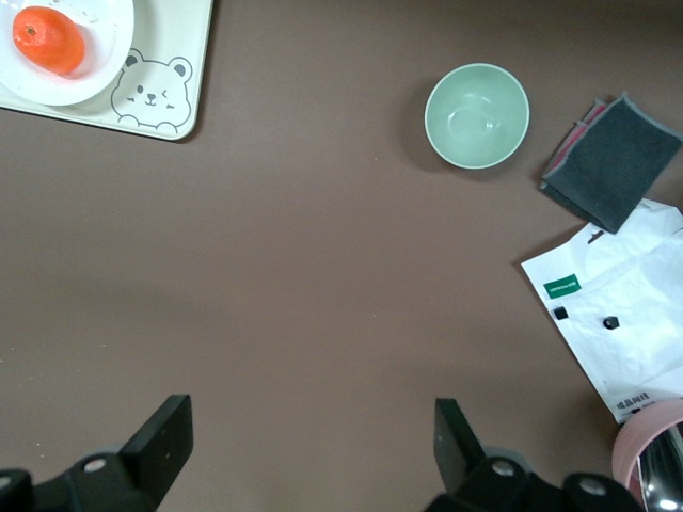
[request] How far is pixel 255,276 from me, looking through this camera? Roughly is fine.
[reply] approximately 59 centimetres
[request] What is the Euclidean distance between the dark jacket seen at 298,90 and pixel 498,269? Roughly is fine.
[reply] I don't see a dark jacket.
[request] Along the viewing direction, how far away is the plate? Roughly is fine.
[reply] approximately 57 centimetres
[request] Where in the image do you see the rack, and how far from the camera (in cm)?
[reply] I can't spot any rack.
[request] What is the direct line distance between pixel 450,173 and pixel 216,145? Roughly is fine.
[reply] approximately 32 centimetres
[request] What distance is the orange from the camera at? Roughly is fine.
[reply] approximately 51 centimetres
